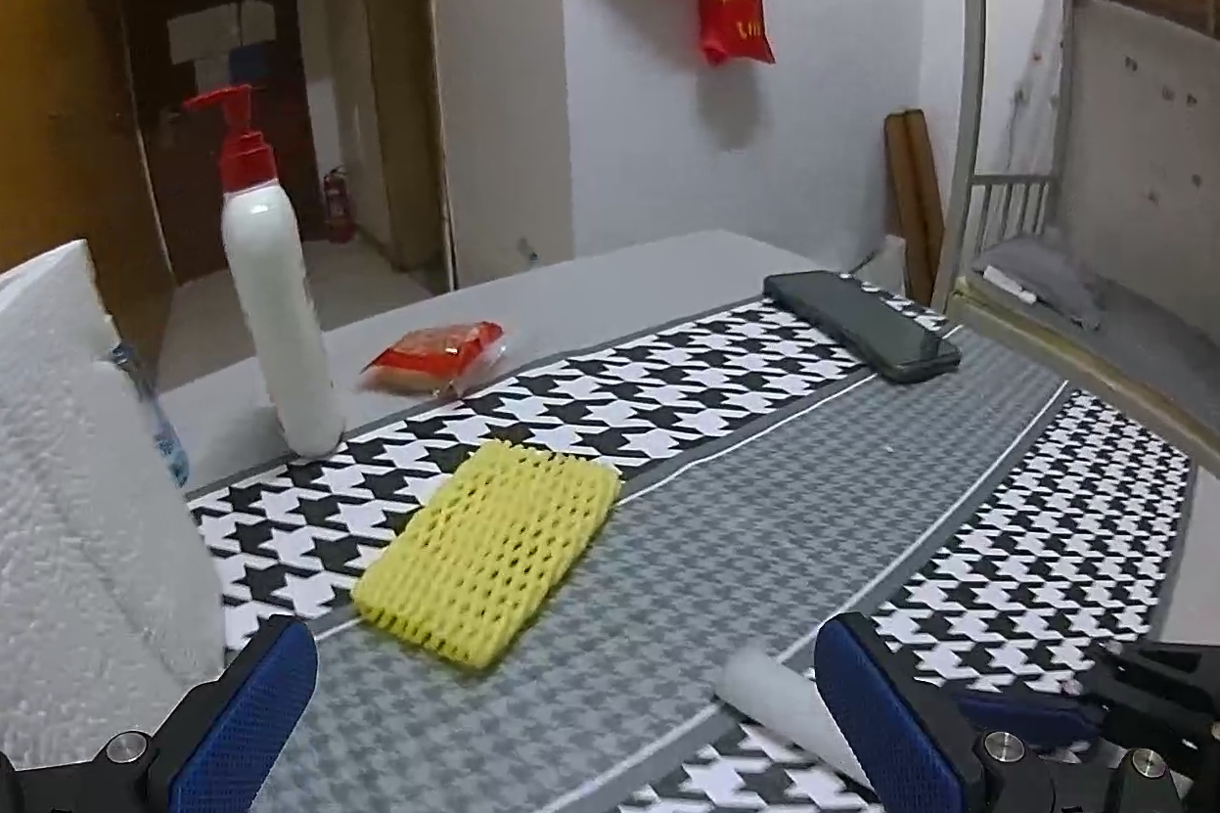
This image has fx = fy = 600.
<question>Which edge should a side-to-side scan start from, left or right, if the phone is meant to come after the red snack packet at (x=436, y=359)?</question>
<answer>left</answer>
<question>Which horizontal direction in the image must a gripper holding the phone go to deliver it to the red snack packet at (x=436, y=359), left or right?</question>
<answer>left</answer>
